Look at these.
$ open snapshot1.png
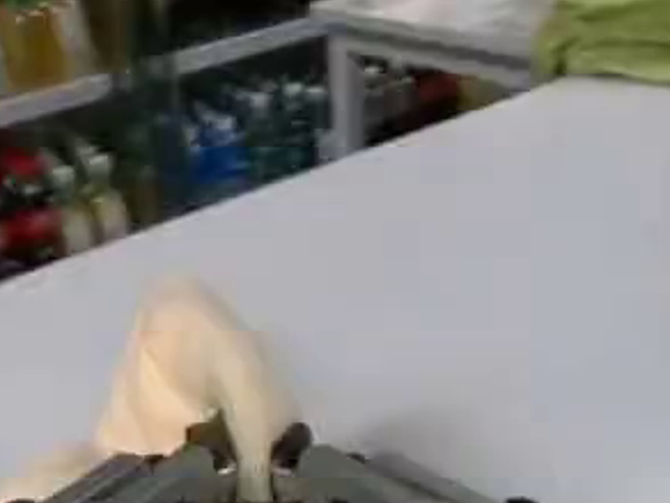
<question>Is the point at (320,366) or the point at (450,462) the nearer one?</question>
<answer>point at (450,462)</answer>
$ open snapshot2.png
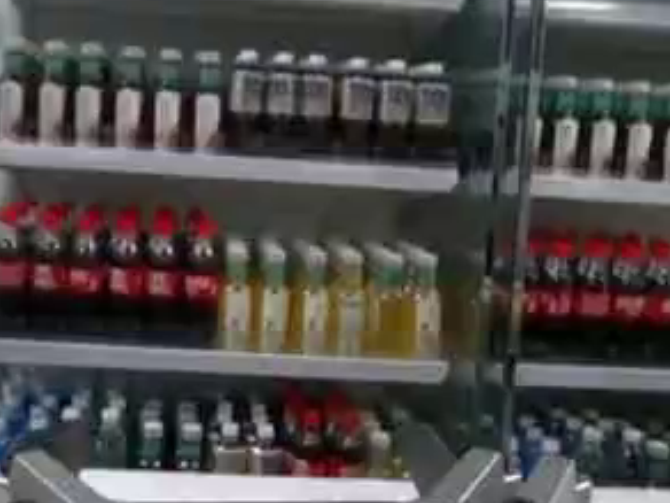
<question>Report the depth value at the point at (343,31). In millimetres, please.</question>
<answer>1632</answer>
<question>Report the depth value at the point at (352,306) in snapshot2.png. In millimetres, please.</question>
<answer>1447</answer>
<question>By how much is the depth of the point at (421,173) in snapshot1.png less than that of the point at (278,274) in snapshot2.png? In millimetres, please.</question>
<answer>797</answer>
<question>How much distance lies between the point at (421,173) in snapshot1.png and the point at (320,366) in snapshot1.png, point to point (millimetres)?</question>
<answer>263</answer>
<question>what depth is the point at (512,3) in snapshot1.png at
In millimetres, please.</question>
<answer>1144</answer>
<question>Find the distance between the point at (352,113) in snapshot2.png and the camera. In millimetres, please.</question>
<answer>1459</answer>
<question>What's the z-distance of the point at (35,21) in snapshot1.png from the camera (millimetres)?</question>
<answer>1175</answer>
